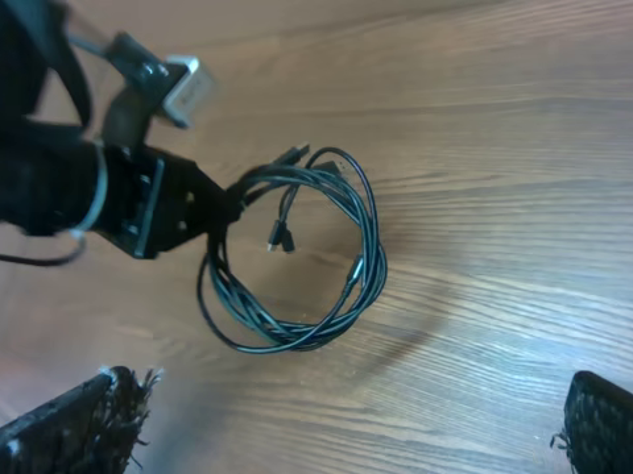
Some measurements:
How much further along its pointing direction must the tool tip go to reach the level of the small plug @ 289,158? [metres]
0.297 metres more.
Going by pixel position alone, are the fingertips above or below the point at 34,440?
In the picture, the fingertips are above the point at 34,440.
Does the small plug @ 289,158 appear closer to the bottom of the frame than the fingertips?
No.
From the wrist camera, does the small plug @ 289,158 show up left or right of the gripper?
Hmm, left.
